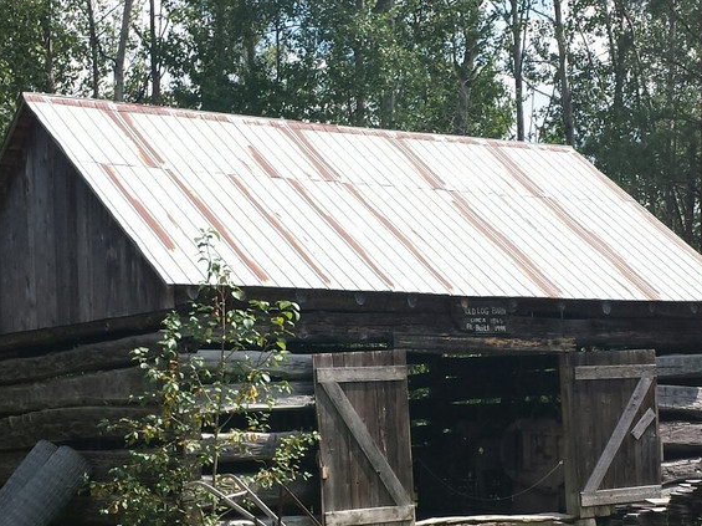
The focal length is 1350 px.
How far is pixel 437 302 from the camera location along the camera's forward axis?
16.2m

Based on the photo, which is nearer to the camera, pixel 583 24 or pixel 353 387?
pixel 353 387

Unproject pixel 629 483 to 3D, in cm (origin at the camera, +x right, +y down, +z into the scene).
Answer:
(359, 284, 1732)

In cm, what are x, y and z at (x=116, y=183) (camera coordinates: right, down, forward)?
(-272, -92, 1571)

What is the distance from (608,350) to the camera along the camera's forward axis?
58.0 ft

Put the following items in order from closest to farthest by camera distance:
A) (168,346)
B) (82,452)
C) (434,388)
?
(168,346) → (82,452) → (434,388)

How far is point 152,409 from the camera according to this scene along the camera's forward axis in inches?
567

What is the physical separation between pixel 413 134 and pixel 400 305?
584 centimetres

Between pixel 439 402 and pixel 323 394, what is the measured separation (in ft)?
24.1

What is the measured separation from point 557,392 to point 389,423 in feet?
20.1

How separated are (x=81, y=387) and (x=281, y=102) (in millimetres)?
19818

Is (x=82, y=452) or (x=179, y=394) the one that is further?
(x=82, y=452)

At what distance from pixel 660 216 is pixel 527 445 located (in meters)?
17.4

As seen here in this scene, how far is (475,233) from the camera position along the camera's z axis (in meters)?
18.1

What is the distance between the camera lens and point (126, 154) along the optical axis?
652 inches

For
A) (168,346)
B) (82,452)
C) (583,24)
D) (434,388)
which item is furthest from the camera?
(583,24)

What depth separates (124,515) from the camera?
14282 millimetres

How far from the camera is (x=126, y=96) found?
36102 mm

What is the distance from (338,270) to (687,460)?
636 cm

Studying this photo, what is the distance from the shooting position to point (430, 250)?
17.0m

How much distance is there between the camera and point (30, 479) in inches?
585

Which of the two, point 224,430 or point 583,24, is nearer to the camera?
point 224,430

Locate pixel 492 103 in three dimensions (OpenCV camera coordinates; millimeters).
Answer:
(4200, -4704, 40397)
